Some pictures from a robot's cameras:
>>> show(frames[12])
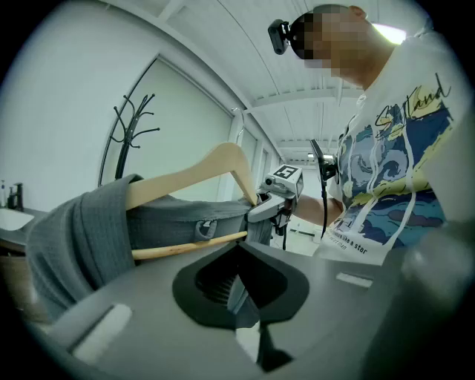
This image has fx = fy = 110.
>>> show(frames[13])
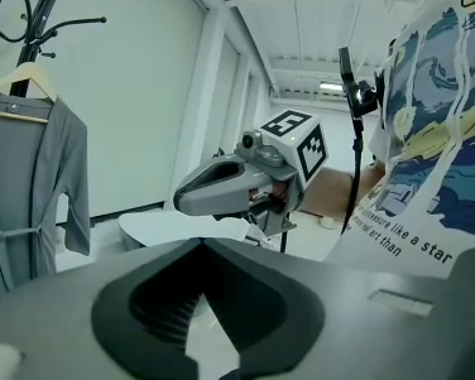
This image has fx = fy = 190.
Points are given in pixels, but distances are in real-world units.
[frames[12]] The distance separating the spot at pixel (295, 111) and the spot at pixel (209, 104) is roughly 160 cm.
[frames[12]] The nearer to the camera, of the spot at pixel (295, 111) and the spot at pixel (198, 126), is the spot at pixel (198, 126).
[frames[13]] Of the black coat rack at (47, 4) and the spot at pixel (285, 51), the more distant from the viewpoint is the spot at pixel (285, 51).
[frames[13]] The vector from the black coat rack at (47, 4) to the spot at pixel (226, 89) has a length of 220 cm.
